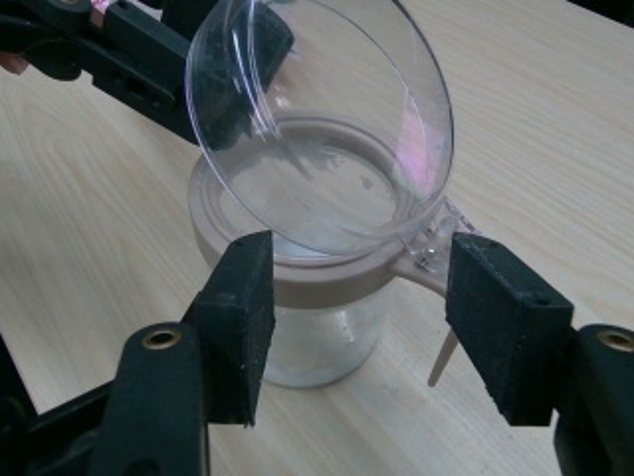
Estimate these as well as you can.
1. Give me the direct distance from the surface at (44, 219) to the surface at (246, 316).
Approximately 23.0 centimeters
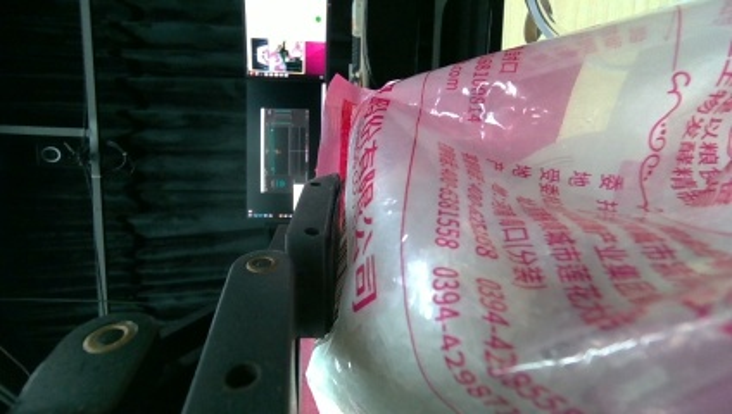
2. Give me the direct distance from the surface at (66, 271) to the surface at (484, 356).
Approximately 301.7 centimeters
